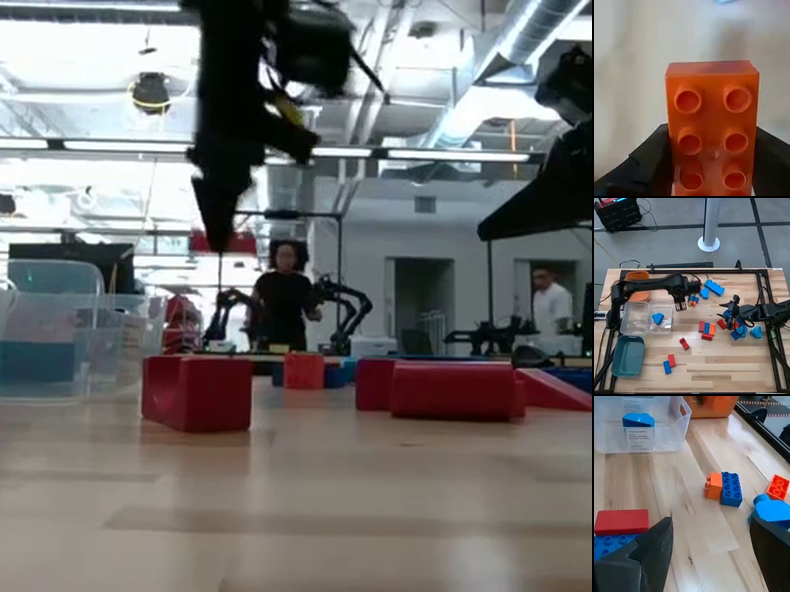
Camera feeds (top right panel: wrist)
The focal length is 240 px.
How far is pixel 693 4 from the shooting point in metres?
0.218

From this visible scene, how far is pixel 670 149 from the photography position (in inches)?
3.43

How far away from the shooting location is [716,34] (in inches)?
8.74

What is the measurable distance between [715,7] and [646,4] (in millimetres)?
68

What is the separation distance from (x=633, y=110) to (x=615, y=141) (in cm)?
5.8

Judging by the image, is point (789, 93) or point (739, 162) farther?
point (789, 93)

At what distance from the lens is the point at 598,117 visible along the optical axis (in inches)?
11.81

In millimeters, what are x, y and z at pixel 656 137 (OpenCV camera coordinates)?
(-14, 15, 92)

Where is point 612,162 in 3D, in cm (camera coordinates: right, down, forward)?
(-10.7, 8.7, 32.2)

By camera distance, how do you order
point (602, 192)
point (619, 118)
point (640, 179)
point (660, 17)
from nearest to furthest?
1. point (602, 192)
2. point (640, 179)
3. point (660, 17)
4. point (619, 118)

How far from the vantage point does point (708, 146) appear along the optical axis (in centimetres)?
8.7

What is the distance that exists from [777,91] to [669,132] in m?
0.162

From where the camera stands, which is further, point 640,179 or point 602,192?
point 640,179

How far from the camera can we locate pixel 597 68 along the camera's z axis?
0.274 m

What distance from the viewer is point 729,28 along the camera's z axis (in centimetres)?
21.7

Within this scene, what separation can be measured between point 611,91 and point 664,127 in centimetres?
19.9

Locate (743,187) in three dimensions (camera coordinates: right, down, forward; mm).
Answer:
(19, 33, 90)

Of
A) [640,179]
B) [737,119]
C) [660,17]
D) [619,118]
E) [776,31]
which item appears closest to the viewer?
[640,179]

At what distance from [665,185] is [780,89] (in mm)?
173

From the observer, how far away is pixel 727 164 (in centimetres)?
8.9

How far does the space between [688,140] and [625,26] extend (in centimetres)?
19.4

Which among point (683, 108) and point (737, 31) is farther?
point (737, 31)

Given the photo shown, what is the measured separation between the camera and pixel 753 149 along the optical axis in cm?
8.9
